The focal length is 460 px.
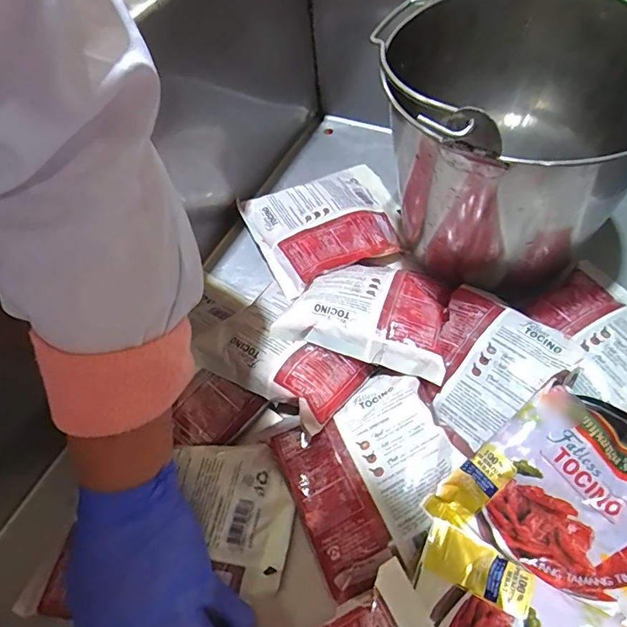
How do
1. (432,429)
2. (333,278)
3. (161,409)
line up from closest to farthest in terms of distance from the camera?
(161,409)
(432,429)
(333,278)

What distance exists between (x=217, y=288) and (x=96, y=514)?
235mm

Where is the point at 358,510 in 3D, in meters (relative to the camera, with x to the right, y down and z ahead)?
(0.033, 0.141, 0.336)

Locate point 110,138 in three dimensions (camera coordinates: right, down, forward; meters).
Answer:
(-0.093, -0.080, 0.217)

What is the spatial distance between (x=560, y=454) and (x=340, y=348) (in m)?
0.178

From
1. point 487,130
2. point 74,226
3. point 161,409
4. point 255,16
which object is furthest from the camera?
point 255,16

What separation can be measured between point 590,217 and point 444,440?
0.961 feet

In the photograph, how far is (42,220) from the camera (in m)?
0.229

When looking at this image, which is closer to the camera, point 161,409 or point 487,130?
point 487,130

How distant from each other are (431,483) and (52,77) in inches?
12.77

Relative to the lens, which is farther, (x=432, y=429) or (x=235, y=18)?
(x=235, y=18)

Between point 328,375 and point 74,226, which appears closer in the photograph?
point 74,226

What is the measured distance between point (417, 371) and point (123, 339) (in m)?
0.218

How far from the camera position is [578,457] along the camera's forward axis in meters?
0.313

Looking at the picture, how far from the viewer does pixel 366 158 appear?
0.556 meters

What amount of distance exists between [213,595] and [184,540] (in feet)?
0.134

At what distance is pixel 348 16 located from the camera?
476 millimetres

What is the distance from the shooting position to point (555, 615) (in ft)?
0.925

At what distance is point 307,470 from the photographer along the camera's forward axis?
1.163ft

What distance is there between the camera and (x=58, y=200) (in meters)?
0.222

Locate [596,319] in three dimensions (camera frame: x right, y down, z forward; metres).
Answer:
(0.235, 0.005, 0.373)

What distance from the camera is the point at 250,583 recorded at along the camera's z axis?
336mm

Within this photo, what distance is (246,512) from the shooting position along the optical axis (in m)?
0.349
